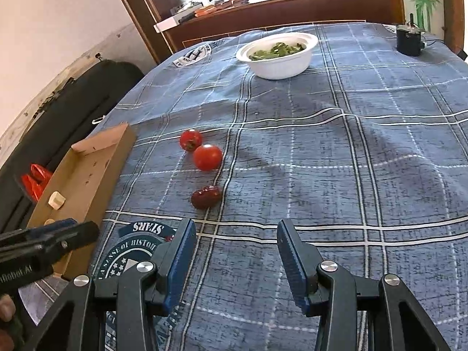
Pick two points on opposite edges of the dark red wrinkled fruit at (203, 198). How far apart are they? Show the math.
Physical span ≈ 3.5 cm
Endpoints: (191, 203), (221, 191)
Apparent span = sqrt((221 - 191)^2 + (203 - 191)^2) = 32 px
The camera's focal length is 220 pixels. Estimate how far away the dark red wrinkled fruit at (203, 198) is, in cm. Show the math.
Depth = focal length * physical span / apparent span = 220 * 3.5 / 32 = 24.1 cm
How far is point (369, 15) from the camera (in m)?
0.529
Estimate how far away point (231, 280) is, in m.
0.173
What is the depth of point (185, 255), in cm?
9.3
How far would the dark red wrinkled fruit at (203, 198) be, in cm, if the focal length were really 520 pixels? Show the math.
Depth = focal length * physical span / apparent span = 520 * 3.5 / 32 = 56.9 cm
